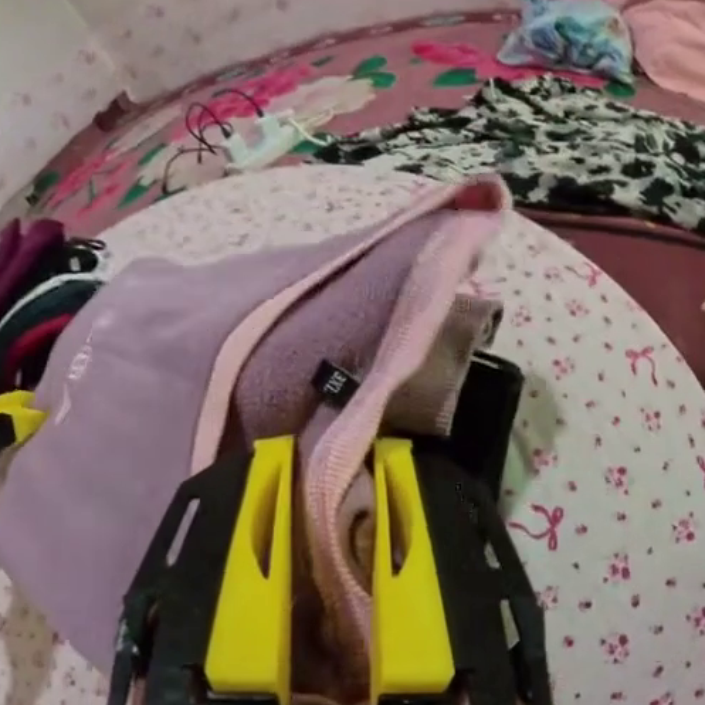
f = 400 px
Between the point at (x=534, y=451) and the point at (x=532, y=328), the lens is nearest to the point at (x=534, y=451).
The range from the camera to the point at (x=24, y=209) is 1650 mm.
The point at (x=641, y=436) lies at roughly 210 mm from the camera.
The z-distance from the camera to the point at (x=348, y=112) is 864 mm.
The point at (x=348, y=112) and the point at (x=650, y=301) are 780 mm apart.
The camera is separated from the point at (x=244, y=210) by 507 mm.
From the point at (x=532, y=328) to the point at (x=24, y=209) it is 2436 mm.
